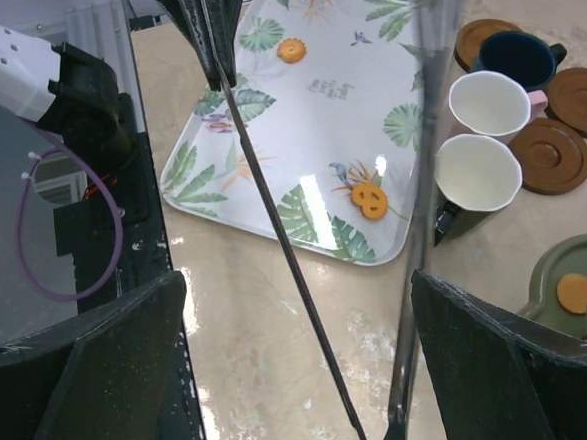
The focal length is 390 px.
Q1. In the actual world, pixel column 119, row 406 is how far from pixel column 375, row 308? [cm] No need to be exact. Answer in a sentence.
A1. Going straight from pixel column 119, row 406 to pixel column 375, row 308 covers 37 cm.

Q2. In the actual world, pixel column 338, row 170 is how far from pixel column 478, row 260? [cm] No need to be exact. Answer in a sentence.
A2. Going straight from pixel column 338, row 170 to pixel column 478, row 260 covers 20 cm.

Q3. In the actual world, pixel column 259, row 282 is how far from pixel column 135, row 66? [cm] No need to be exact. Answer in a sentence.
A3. Going straight from pixel column 259, row 282 to pixel column 135, row 66 covers 38 cm.

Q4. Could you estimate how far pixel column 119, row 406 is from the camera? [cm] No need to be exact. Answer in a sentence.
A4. Pixel column 119, row 406 appears at a camera distance of 10 cm.

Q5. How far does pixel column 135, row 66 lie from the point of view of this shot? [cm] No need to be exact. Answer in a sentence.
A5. Judging by eye, pixel column 135, row 66 is 59 cm from the camera.

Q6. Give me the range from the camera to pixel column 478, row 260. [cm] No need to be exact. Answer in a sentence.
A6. In camera coordinates, pixel column 478, row 260 has a depth of 45 cm.

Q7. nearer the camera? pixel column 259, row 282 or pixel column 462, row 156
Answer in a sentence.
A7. Of pixel column 259, row 282 and pixel column 462, row 156, the one in front from the camera's view is pixel column 462, row 156.

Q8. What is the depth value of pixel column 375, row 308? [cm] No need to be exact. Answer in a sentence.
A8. The camera is separated from pixel column 375, row 308 by 43 cm.

